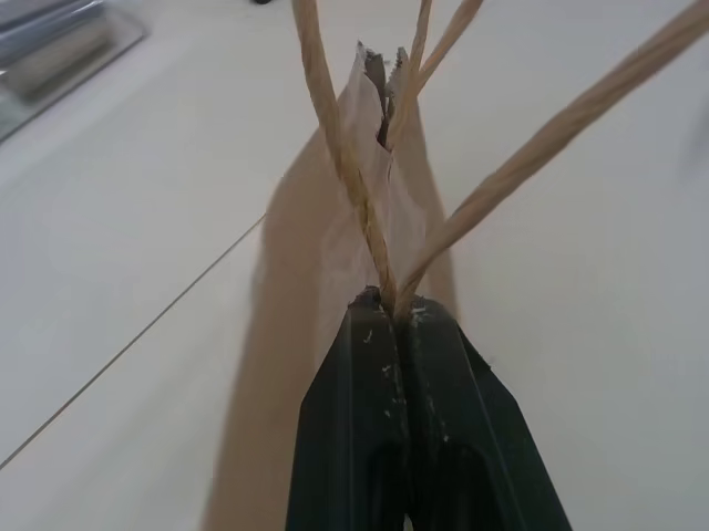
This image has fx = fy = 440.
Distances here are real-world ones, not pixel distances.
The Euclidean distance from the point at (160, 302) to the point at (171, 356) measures 37 mm.
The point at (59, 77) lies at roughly 355 mm from the camera.
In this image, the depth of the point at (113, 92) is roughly 352 mm.
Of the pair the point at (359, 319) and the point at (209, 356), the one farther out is the point at (209, 356).
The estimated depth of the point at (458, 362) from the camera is 67 mm.
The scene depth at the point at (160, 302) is 264 mm.
